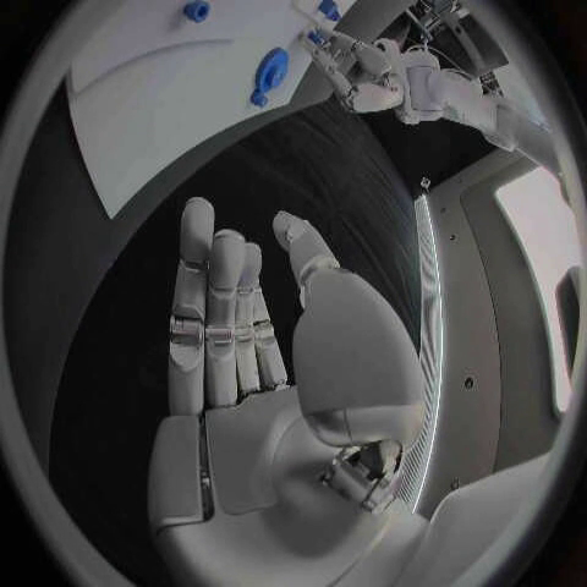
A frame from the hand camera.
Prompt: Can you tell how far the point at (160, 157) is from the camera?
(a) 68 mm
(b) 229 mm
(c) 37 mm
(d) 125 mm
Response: (d)

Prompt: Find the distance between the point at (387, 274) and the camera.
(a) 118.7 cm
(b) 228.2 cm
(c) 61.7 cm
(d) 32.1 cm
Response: (a)

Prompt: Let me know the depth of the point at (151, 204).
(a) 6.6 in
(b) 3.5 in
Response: (a)

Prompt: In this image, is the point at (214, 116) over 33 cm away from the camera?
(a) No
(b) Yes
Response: (a)

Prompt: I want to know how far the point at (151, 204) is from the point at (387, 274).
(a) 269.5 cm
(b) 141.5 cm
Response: (b)

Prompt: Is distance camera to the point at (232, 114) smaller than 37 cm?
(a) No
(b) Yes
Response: (b)

